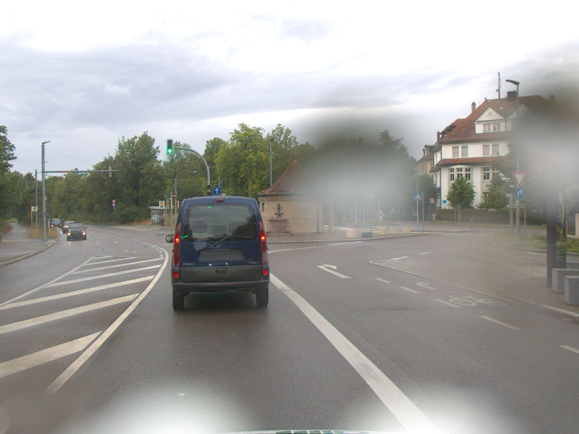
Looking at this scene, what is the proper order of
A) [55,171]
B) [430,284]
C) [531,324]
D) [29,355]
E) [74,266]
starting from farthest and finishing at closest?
1. [55,171]
2. [74,266]
3. [430,284]
4. [531,324]
5. [29,355]

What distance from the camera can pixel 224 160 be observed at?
7078cm

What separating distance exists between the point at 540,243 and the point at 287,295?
22.0 meters

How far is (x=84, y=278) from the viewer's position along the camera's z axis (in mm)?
16289

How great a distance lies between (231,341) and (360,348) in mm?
2778

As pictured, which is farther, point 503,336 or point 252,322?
point 252,322

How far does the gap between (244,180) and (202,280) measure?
6906 centimetres

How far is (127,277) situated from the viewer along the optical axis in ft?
53.1

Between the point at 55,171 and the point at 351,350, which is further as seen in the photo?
the point at 55,171

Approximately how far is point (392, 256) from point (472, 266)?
463 centimetres

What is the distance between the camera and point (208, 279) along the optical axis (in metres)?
8.92

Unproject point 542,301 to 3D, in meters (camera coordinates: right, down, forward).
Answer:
(4.40, 1.39, 10.14)

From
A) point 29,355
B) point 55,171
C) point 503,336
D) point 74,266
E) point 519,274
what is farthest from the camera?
point 55,171

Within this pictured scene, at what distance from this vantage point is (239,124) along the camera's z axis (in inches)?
2873

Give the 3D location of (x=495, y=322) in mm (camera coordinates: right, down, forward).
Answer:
(3049, 1488, 8629)

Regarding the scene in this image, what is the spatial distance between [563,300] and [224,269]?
611 centimetres

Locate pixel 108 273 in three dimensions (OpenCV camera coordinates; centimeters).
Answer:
(-544, 164, 1762)

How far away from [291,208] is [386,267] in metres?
20.8

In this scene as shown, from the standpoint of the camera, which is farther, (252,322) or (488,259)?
(488,259)

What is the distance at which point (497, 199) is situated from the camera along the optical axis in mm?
75637

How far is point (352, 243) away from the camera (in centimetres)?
3179

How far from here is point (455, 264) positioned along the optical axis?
762 inches

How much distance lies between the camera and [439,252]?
26217mm
